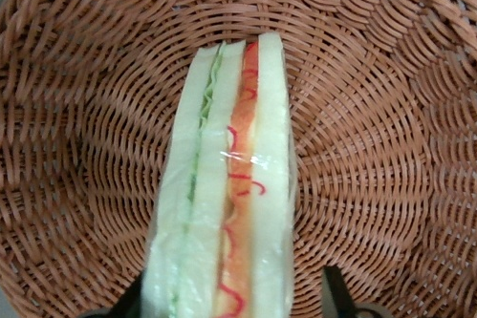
Prompt: Would you say the sandwich seen at (227, 222) sits to the left of the claw? Answer in JSON.
Response: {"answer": true}

Prompt: Left or right: in which direction does the basket seen at (431, 116) need to move to be horizontally centred, with the camera kept still? Answer in JSON.
Response: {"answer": "left"}

Prompt: Looking at the basket seen at (431, 116), would the sandwich seen at (227, 222) have to come closer to the camera or go farther from it to end up there? Answer in JSON.
Response: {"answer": "farther"}

Prompt: Which way does the sandwich seen at (227, 222) have to go in the picture to reach the basket seen at (431, 116)? Up or down? Answer in JSON.
Response: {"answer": "up"}

